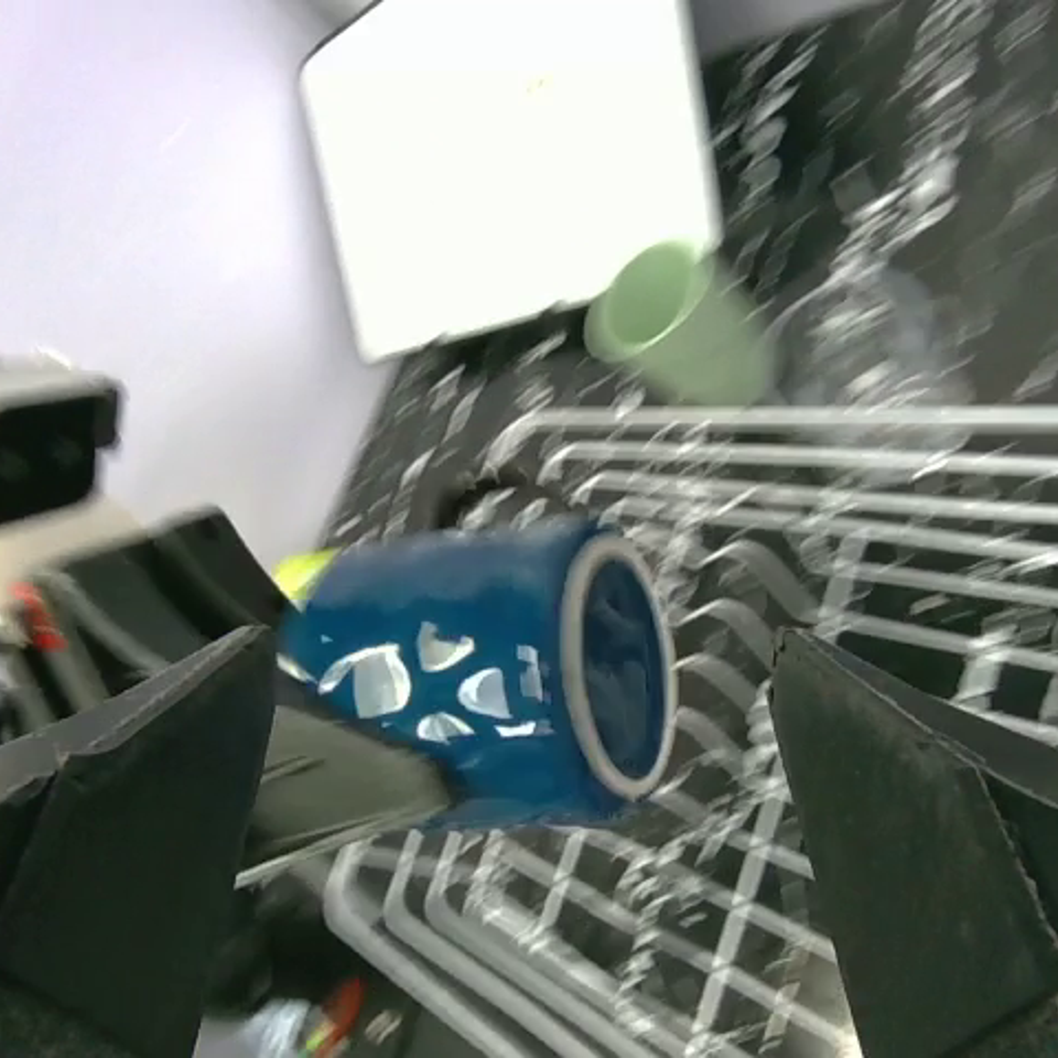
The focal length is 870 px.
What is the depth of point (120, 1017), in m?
0.093
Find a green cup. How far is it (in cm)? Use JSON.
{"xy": [677, 325], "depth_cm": 47.9}
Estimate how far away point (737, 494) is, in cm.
53.8
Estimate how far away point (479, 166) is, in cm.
71.2
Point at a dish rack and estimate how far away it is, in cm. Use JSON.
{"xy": [1019, 560], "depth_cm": 41.0}
